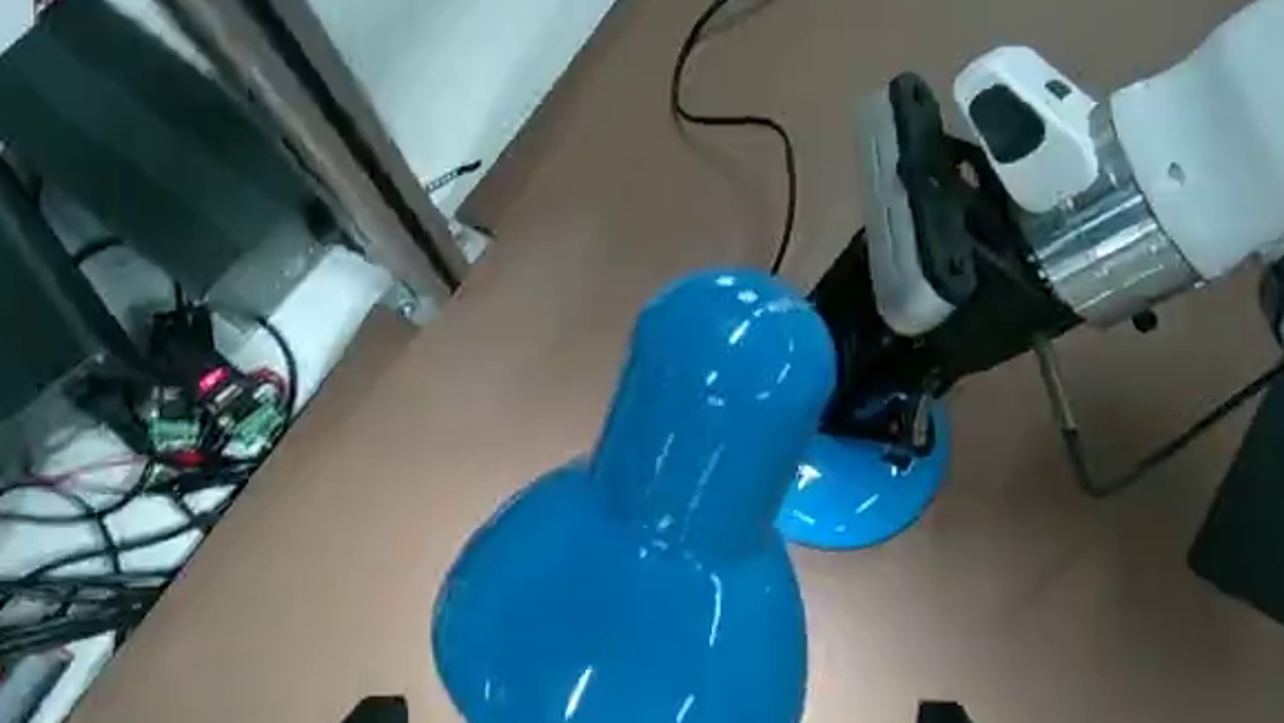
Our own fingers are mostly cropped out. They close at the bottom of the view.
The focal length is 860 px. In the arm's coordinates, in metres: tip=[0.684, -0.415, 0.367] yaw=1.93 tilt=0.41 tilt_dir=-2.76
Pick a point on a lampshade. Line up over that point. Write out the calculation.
Lampshade: at (655, 599)
Going straight down, the gripper lands at: (686, 706)
Gap right in the picture ≈ -0.008 m
Gap up in the picture ≈ 0.025 m
Picture right, in the arm's axes = (cos(yaw), sin(yaw)) = (cos(1.93), sin(1.93)) = (-0.352, 0.936)
Picture up, in the arm's axes = (-sin(yaw), cos(yaw)) = (-0.936, -0.352)
Move = gap right × picture right + gap up × picture up = -0.008 × (-0.352, 0.936) + 0.025 × (-0.936, -0.352) = (-0.021, -0.016) m
Goal = tip + move = (0.684, -0.415) + (-0.021, -0.016) = (0.663, -0.431) m
Length of the move = √((-0.021)² + (-0.016)²) = 0.026 m
Lined up before the move (within 0.02 m)? 0.026 ≥ 0.02, so no
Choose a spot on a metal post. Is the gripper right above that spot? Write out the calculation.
Metal post: at (291, 89)
Going straight down, the gripper lands at: (686, 706)
Gap right in the picture ≈ -0.176 m
Gap up in the picture ≈ 0.248 m
Picture right, in the arm's axes = (cos(yaw), sin(yaw)) = (cos(1.93), sin(1.93)) = (-0.352, 0.936)
Picture up, in the arm's axes = (-sin(yaw), cos(yaw)) = (-0.936, -0.352)
Move = gap right × picture right + gap up × picture up = -0.176 × (-0.352, 0.936) + 0.248 × (-0.936, -0.352) = (-0.170, -0.252) m
Goal = tip + move = (0.684, -0.415) + (-0.170, -0.252) = (0.514, -0.667) m
Length of the move = √((-0.170)² + (-0.252)²) = 0.304 m
Lined up (within 0.02 m)? 0.304 ≥ 0.02, so no
